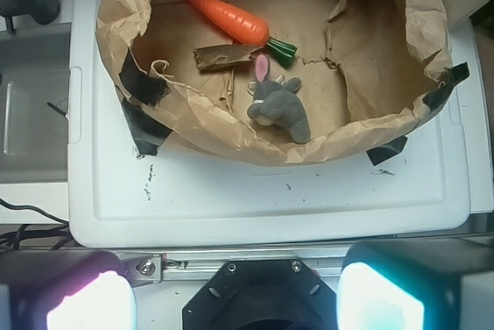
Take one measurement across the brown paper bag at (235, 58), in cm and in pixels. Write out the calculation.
Physical size ≈ 22.7 cm
Edge pixels: (102, 58), (449, 58)
Apparent size = 449 - 102 = 347 px
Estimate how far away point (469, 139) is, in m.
0.28
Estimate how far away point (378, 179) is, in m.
0.28
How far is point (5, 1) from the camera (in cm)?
28.9
